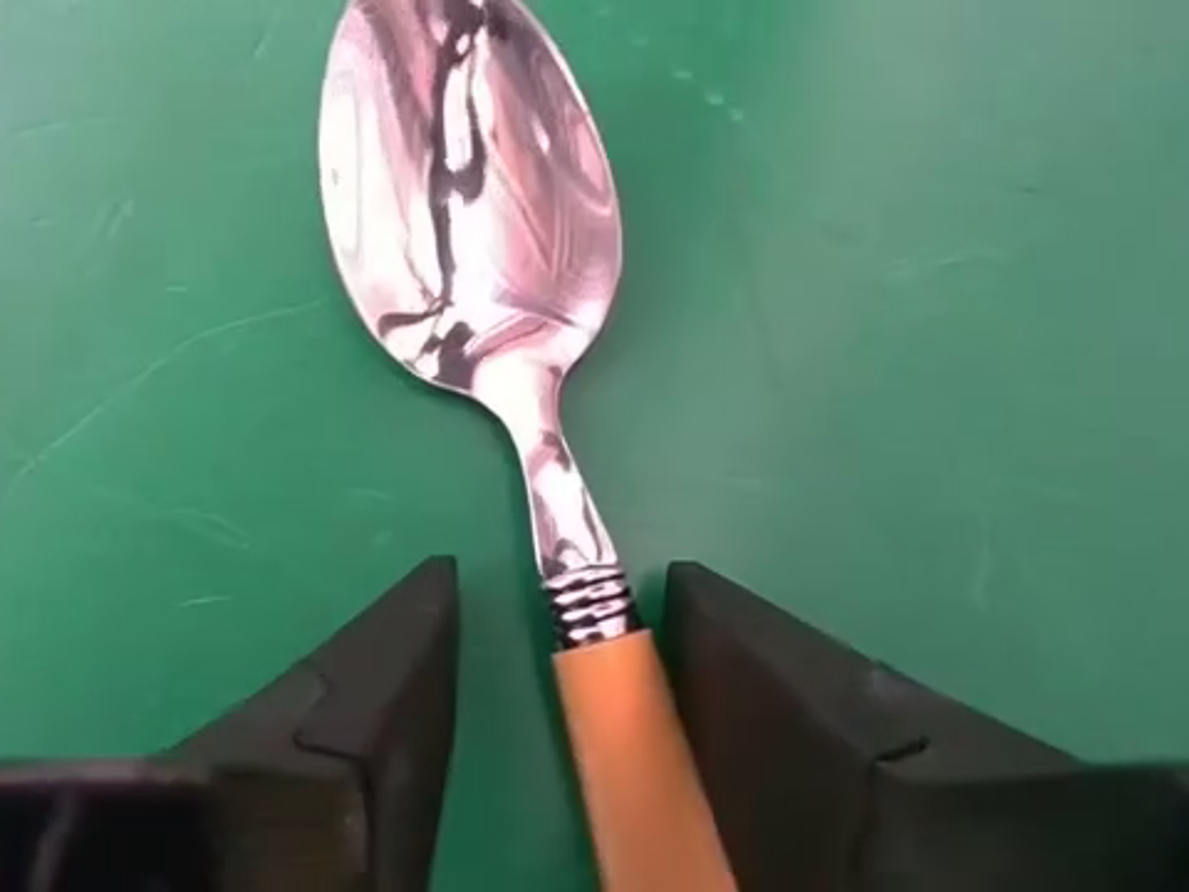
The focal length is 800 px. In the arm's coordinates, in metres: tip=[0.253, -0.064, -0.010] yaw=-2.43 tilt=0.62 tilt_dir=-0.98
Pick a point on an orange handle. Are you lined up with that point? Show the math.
Orange handle: pixel (632, 781)
Going straight down, the gripper lands at: (564, 592)
Error right in the picture ≈ 0.004 m
Error up in the picture ≈ -0.022 m
Picture right, in the arm's axes = (cos(yaw), sin(yaw)) = (cos(-2.43), sin(-2.43)) = (-0.757, -0.653)
Picture up, in the arm's axes = (-sin(yaw), cos(yaw)) = (0.653, -0.757)
Move = error right × picture right + error up × picture up = 0.004 × (-0.757, -0.653) + (-0.022) × (0.653, -0.757) = (-0.017, 0.014) m
New position = tip + move = (0.253, -0.064) + (-0.017, 0.014) = (0.236, -0.050) m
Distance to move = √((-0.017)² + 0.014²) = 0.022 m
Lined up (within 0.02 m)? 0.022 ≥ 0.02, so no
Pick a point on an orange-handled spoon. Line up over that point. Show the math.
Orange-handled spoon: pixel (481, 236)
Going straight down, the gripper lands at: (564, 592)
Error right in the picture ≈ -0.013 m
Error up in the picture ≈ 0.043 m
Picture right, in the arm's axes = (cos(yaw), sin(yaw)) = (cos(-2.43), sin(-2.43)) = (-0.757, -0.653)
Picture up, in the arm's axes = (-sin(yaw), cos(yaw)) = (0.653, -0.757)
Move = error right × picture right + error up × picture up = -0.013 × (-0.757, -0.653) + 0.043 × (0.653, -0.757) = (0.038, -0.024) m
New position = tip + move = (0.253, -0.064) + (0.038, -0.024) = (0.291, -0.088) m
Distance to move = √(0.038² + (-0.024)²) = 0.045 m
Lined up before the move (within 0.02 m)? 0.045 ≥ 0.02, so no
